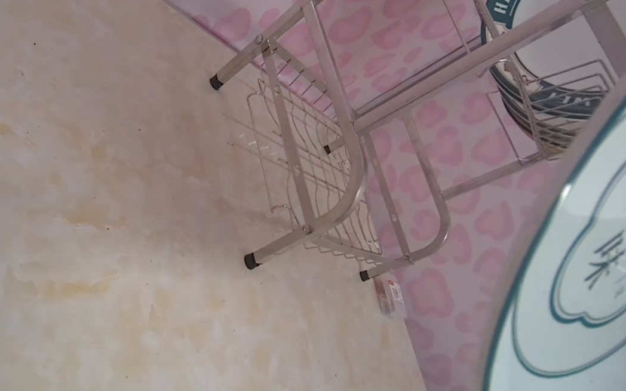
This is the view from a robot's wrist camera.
Is pixel 595,262 located more distant from the camera compared to pixel 377,314?
no

Could you estimate how far pixel 138,134 is from the camera? [inches] No need to be exact.
~14 inches

Which is farther away in this picture, pixel 599,313 or pixel 91,99?
pixel 91,99

Report the point-to-point distance between pixel 91,99 and pixel 599,313. [inches] No need to be exact.
~14 inches

What is the direct line distance between pixel 377,314 and pixel 100,385? [inches] No need to be exact.
~20 inches

Based on this photo, what's the distance between pixel 595,262 and pixel 267,15? [inches] No need to be exact.
~22 inches

